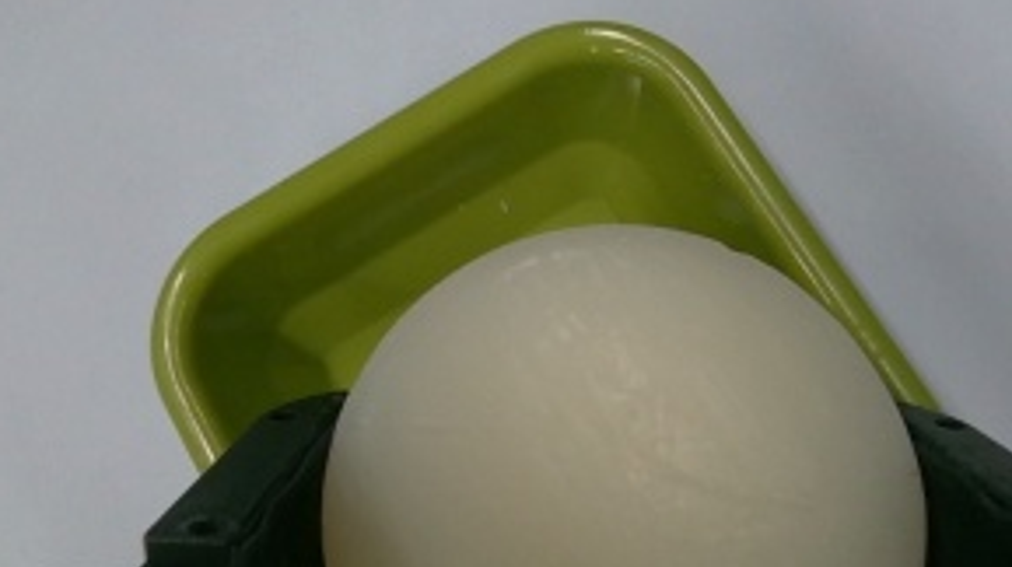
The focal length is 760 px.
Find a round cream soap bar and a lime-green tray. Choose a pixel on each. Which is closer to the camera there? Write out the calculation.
Round cream soap bar: at (625, 509), depth ~ 7.1 cm
Lime-green tray: at (583, 131), depth ~ 12.7 cm
Comparison: 7.1 < 12.7
Closer: round cream soap bar
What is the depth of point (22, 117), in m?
0.161
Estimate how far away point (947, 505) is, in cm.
7.8
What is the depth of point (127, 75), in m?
0.160
